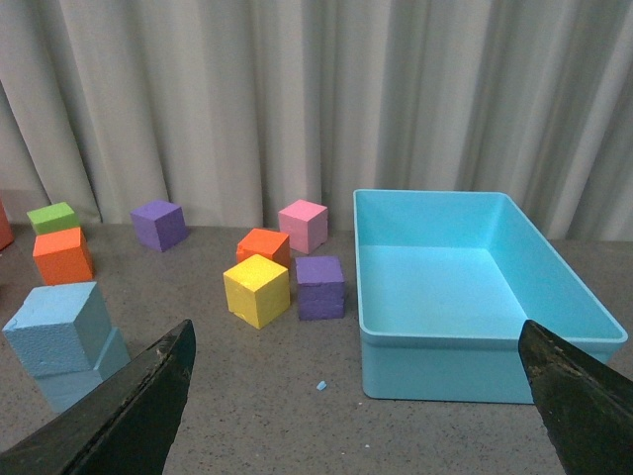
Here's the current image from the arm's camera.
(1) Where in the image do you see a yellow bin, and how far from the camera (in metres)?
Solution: Yellow bin not visible.
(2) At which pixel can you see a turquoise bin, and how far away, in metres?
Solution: (465, 351), 0.353 m
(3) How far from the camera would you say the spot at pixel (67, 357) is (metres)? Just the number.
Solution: 0.356
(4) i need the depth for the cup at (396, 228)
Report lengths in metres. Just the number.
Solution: No cup visible.
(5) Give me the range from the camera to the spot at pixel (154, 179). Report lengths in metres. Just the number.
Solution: 0.691
